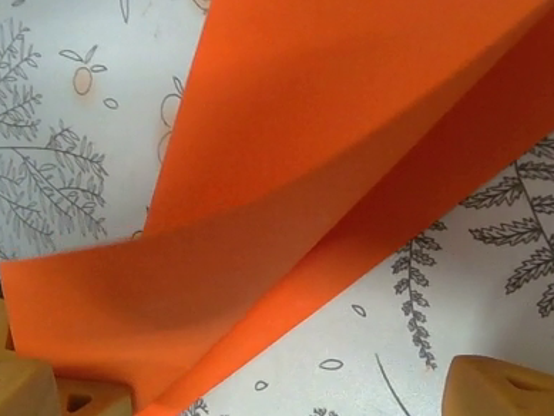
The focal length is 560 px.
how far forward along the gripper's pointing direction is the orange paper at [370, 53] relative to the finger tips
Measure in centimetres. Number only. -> 4
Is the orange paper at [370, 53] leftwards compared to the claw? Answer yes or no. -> No.
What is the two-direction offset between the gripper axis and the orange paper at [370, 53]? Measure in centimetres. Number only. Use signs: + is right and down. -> [2, -5]
